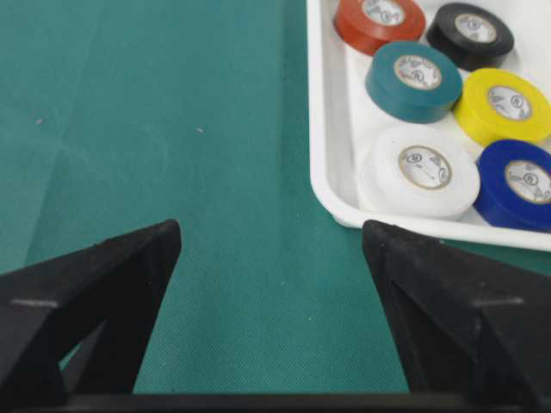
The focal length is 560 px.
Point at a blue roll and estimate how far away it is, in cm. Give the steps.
Position in the image: (414, 82)
Edges: (371, 65), (457, 100)
Apparent span = √((457 − 371)² + (100 − 65)²) = 93 px
Actual span ≈ 6.7 cm
Distance from the camera = focal length × actual span / apparent span = 560 × 6.7 / 93 = 40.3 cm
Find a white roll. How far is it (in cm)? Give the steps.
Position in the image: (417, 172)
Edges: (360, 164), (479, 177)
Apparent span = √((479 − 360)² + (177 − 164)²) = 120 px
Actual span ≈ 7.7 cm
Distance from the camera = focal length × actual span / apparent span = 560 × 7.7 / 120 = 35.9 cm
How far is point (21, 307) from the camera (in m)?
0.087
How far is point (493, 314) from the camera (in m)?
0.084
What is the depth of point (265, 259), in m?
0.332
